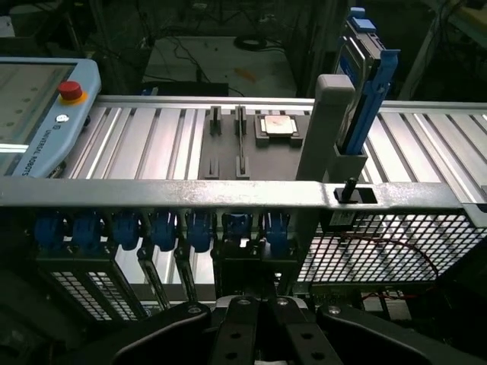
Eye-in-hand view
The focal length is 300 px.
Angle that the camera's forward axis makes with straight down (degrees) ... 43
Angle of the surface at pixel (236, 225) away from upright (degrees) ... 30
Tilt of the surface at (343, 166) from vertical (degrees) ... 4
